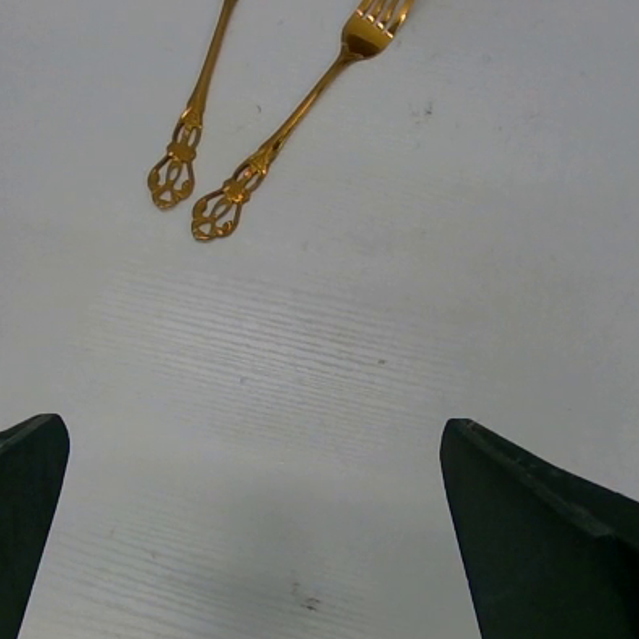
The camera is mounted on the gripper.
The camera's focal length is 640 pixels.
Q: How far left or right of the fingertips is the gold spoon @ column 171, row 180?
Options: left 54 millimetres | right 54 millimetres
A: left 54 millimetres
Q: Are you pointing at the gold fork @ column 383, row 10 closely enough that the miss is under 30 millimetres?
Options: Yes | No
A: No
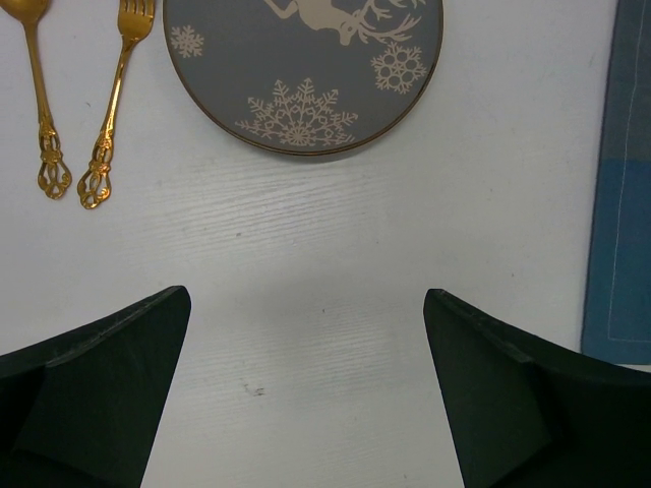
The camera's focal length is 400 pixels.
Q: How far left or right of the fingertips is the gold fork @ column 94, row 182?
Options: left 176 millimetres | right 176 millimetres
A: left 176 millimetres
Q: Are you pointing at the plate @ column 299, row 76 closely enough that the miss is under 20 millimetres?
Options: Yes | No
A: No
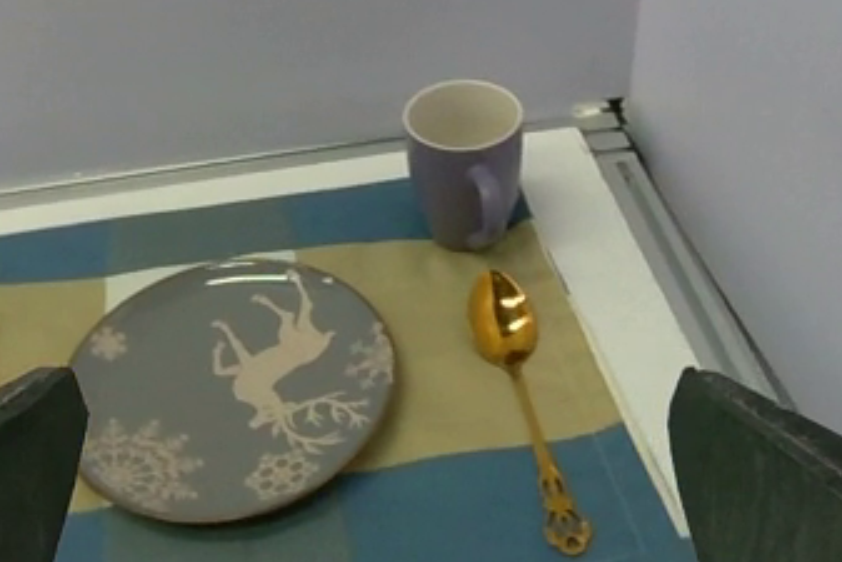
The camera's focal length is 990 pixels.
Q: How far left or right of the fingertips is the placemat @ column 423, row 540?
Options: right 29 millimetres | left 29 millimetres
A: right 29 millimetres
